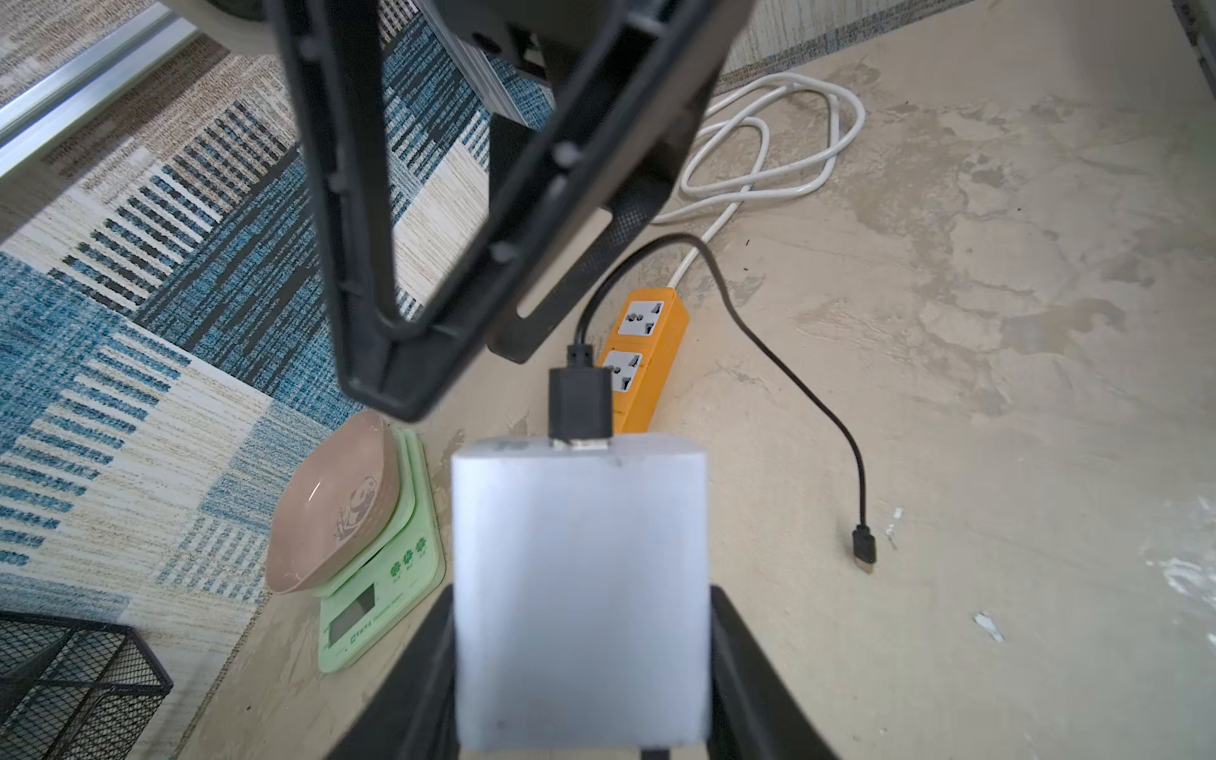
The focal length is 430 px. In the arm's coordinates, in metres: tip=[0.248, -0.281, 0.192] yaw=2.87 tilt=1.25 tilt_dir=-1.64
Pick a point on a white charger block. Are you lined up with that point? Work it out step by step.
White charger block: at (578, 593)
Spot straight below the gripper: (588, 609)
Offset right in the picture ≈ 0.015 m, after correcting for the viewing angle (in raw pixels, the point is left of the landing spot)
Offset up in the picture ≈ -0.006 m, after correcting for the viewing angle (in raw pixels, the point is above the landing spot)
Picture right, in the arm's axes = (cos(yaw), sin(yaw)) = (cos(2.87), sin(2.87)) = (-0.963, 0.268)
Picture up, in the arm's axes = (-sin(yaw), cos(yaw)) = (-0.268, -0.963)
Move = offset right · picture right + offset up · picture up = 0.015 · (-0.963, 0.268) + (-0.006) · (-0.268, -0.963) = (-0.013, 0.010) m
New position = tip + move = (0.248, -0.281) + (-0.013, 0.010) = (0.235, -0.271) m
Distance to move = √((-0.013)² + 0.010²) = 0.016 m
Lined up (within 0.02 m)? 0.016 < 0.02, so yes
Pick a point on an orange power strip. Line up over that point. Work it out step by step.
Orange power strip: at (648, 355)
Spot straight below the gripper: (588, 609)
Offset right in the picture ≈ -0.034 m, after correcting for the viewing angle (in raw pixels, the point is right of the landing spot)
Offset up in the picture ≈ 0.202 m
Picture right, in the arm's axes = (cos(yaw), sin(yaw)) = (cos(2.87), sin(2.87)) = (-0.963, 0.268)
Picture up, in the arm's axes = (-sin(yaw), cos(yaw)) = (-0.268, -0.963)
Move = offset right · picture right + offset up · picture up = -0.034 · (-0.963, 0.268) + 0.202 · (-0.268, -0.963) = (-0.021, -0.204) m
New position = tip + move = (0.248, -0.281) + (-0.021, -0.204) = (0.227, -0.485) m
Distance to move = √((-0.021)² + (-0.204)²) = 0.205 m
Lined up to begin with (within 0.02 m)? 0.205 ≥ 0.02, so no
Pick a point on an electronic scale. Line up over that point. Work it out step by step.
Electronic scale: at (379, 593)
Spot straight below the gripper: (588, 609)
Offset right in the picture ≈ -0.303 m
Offset up in the picture ≈ 0.082 m
Picture right, in the arm's axes = (cos(yaw), sin(yaw)) = (cos(2.87), sin(2.87)) = (-0.963, 0.268)
Picture up, in the arm's axes = (-sin(yaw), cos(yaw)) = (-0.268, -0.963)
Move = offset right · picture right + offset up · picture up = -0.303 · (-0.963, 0.268) + 0.082 · (-0.268, -0.963) = (0.270, -0.160) m
New position = tip + move = (0.248, -0.281) + (0.270, -0.160) = (0.518, -0.441) m
Distance to move = √(0.270² + (-0.160)²) = 0.314 m
Lined up to begin with (within 0.02 m)? 0.314 ≥ 0.02, so no
